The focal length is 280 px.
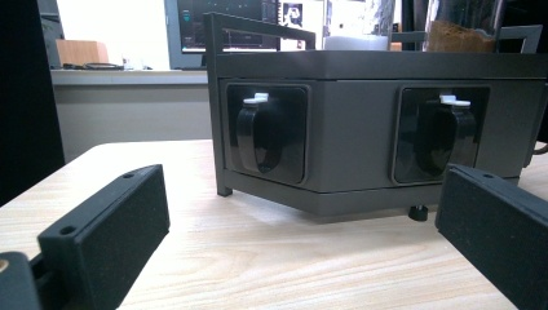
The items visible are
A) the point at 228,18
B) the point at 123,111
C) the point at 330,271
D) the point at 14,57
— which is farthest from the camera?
the point at 123,111

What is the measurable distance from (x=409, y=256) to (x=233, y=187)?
128 mm

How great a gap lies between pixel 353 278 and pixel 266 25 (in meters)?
0.204

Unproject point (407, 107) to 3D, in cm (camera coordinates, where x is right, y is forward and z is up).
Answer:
(8.1, 17.0, 2.9)

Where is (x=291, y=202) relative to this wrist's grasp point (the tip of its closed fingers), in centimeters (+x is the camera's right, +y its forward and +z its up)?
(0.2, 7.4, -2.4)

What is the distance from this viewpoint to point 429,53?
0.166 metres

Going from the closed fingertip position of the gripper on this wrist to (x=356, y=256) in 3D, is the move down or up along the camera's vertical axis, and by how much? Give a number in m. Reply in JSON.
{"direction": "down", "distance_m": 0.049}

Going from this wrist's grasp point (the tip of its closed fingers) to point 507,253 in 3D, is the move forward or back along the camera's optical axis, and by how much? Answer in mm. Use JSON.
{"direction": "back", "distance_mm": 47}

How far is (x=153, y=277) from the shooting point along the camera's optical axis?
138 millimetres

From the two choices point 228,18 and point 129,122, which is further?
point 129,122

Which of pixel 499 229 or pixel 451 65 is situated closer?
pixel 499 229

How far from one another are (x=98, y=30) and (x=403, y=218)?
3803mm

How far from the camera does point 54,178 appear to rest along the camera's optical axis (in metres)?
0.254

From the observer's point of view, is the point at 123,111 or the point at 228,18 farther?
the point at 123,111

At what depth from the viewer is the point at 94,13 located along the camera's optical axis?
9.868 ft

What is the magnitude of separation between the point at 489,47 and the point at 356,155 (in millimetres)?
136

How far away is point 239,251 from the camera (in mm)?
161

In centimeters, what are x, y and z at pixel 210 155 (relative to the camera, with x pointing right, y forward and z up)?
(-7.7, 33.7, 0.0)

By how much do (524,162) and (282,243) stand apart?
17.6 cm

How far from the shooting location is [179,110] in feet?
5.078

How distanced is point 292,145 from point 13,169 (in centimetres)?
113.3

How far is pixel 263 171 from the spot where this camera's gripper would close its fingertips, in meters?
0.067

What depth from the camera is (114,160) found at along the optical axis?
1.016ft

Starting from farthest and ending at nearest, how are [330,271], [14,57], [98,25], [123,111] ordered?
[98,25] > [123,111] > [14,57] > [330,271]

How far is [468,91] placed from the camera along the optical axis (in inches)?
6.90

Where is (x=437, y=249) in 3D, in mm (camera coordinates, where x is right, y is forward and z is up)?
(96, 164, -56)

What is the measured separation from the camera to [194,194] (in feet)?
0.770
